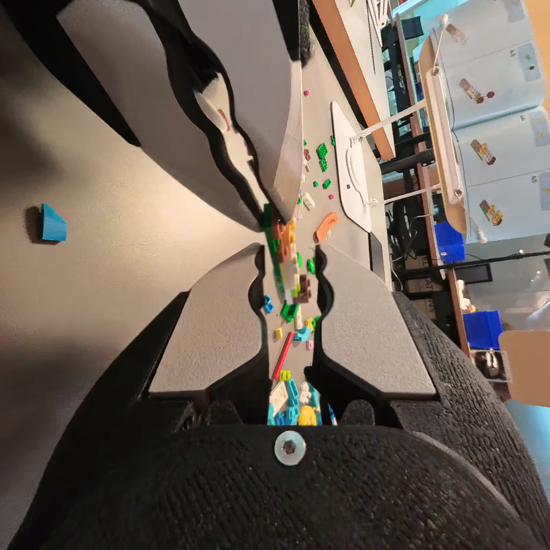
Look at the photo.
Check if the instruction booklet at (490,99) is closer to camera than the assembly at (289,271). Yes or no? no
Which is nearest the camera out of the red bar at (282,354) and the blue wedge brick at (52,223)? the blue wedge brick
Compute the norm of the vector from the spot at pixel (404,74) to the red bar at (282,354). A rough figure will do. Say it as you would aloud. two thousand six hundred sixty-four millimetres
Who is nearer to the camera, the spot at pixel (209,78) or the white stand at (353,164)? the spot at pixel (209,78)
Assess if the spot at pixel (214,240) is at a larger distance from the camera than the spot at pixel (404,74). Yes or no? no
Between the spot at pixel (397,260) and the spot at pixel (405,99), which is at greater depth? the spot at pixel (397,260)
